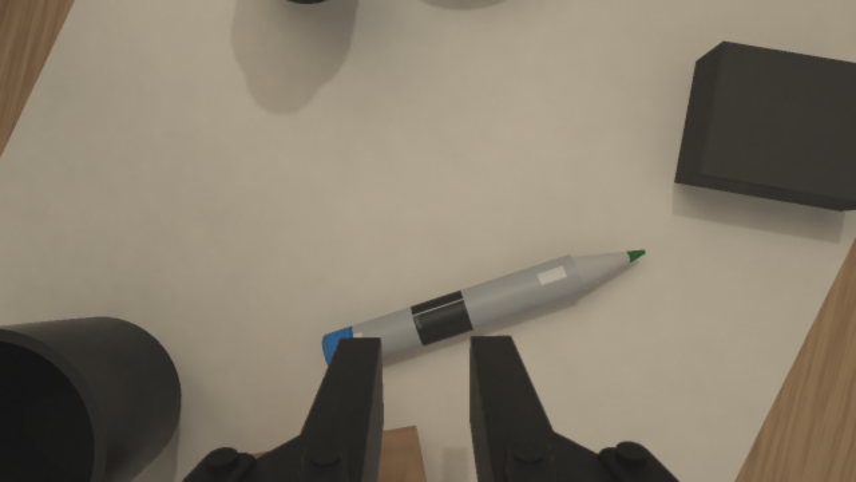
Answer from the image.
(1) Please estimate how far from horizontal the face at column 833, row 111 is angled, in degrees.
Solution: 0°.
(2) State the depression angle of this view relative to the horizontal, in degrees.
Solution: 88°.
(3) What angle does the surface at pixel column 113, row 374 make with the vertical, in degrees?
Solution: 3°.
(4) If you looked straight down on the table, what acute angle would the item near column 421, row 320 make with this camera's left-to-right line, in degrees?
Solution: 18°.
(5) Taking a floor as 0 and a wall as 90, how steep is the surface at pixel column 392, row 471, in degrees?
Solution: 90°.
